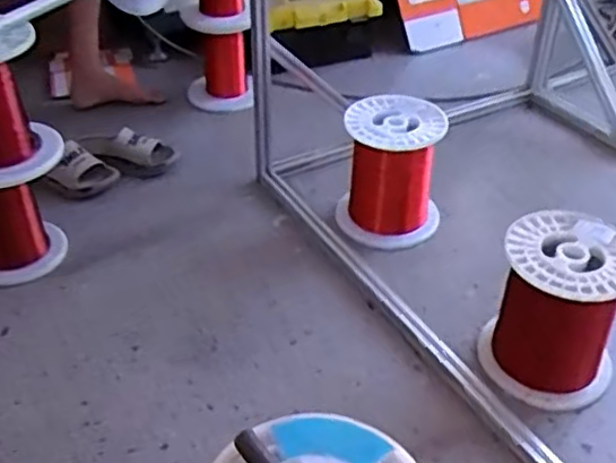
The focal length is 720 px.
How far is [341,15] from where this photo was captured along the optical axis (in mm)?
1959

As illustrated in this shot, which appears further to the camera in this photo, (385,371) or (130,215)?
(130,215)

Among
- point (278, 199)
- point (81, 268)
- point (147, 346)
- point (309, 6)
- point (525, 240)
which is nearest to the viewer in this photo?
point (525, 240)

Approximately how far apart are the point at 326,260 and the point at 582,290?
500 millimetres

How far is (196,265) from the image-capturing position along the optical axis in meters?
1.385

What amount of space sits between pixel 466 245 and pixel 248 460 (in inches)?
37.59

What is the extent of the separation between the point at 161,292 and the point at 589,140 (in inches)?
42.69

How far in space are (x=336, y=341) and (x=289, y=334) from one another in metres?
0.080

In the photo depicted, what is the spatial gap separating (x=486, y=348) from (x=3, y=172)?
872mm

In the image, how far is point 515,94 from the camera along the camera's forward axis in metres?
1.886

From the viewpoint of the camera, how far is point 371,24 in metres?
2.033

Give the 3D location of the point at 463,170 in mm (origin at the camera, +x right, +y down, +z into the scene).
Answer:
(411, -161, 1911)

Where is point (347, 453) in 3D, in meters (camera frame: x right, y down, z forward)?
(0.030, 0.169, 0.559)

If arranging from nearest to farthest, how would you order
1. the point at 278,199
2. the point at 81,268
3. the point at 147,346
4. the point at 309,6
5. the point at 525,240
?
the point at 525,240 < the point at 147,346 < the point at 81,268 < the point at 278,199 < the point at 309,6

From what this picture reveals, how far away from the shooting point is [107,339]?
4.010ft

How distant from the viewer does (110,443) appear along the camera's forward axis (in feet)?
3.546

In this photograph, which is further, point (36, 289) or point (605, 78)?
point (605, 78)

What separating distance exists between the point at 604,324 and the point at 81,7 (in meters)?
1.347

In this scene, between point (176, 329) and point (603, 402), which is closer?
point (603, 402)

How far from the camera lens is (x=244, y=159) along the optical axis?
162.8 centimetres

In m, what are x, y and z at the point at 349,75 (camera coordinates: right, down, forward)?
(0.122, -0.454, 2.099)

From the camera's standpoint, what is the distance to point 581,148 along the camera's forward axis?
1.715m

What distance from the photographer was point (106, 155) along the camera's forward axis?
63.99 inches
